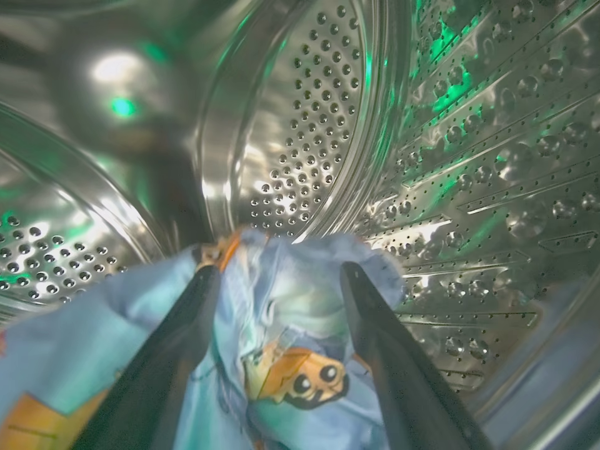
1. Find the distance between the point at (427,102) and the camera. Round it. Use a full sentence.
The point at (427,102) has a depth from the camera of 27 cm.
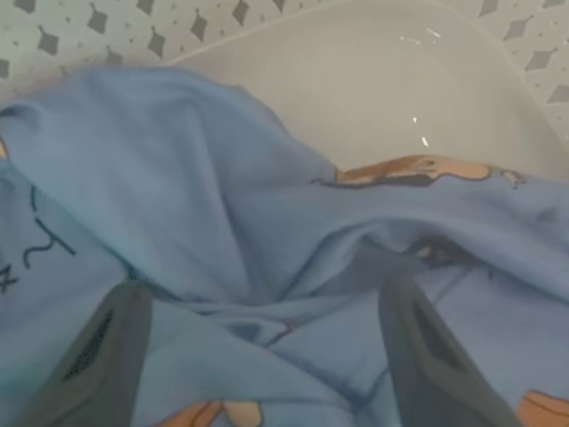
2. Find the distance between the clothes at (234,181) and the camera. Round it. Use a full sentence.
The clothes at (234,181) has a depth from the camera of 13 cm.
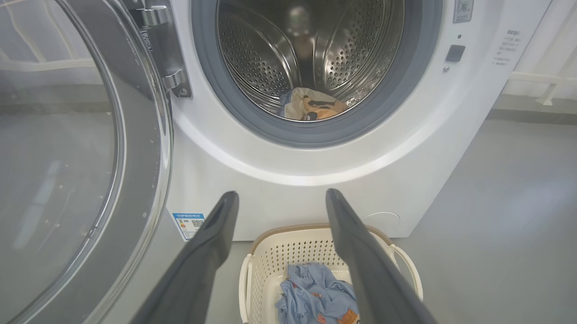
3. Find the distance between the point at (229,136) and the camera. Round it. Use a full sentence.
The point at (229,136) has a depth from the camera of 38 cm.
